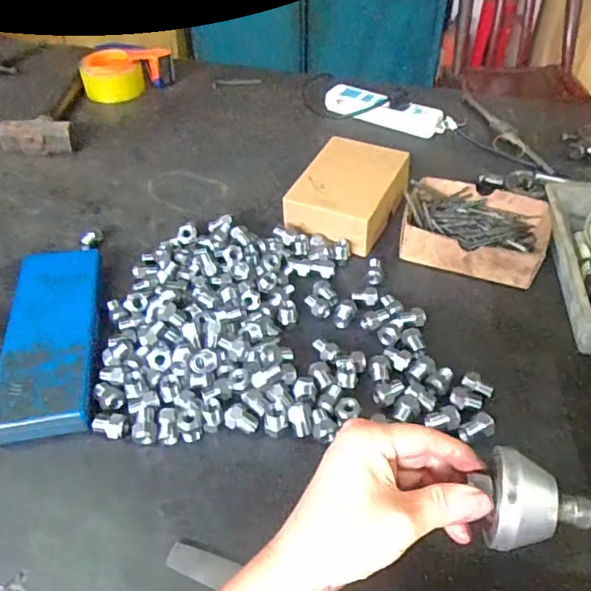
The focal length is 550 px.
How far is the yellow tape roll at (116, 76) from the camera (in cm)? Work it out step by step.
Edge pixels: (80, 77), (144, 77)
Actual size ≈ 12.0 cm
Size in the image = 144 − 80 = 64 px
Depth = focal length × actual size / size in the image = 550 × 12.0 / 64 = 103.1 cm
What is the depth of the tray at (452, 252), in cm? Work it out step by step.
Edge pixels: (403, 212), (547, 248)
Actual size ≈ 19.1 cm
Size in the image = √((547 − 403)² + (248 − 212)²) = 148 px
Depth = focal length × actual size / size in the image = 550 × 19.1 / 148 = 71.0 cm
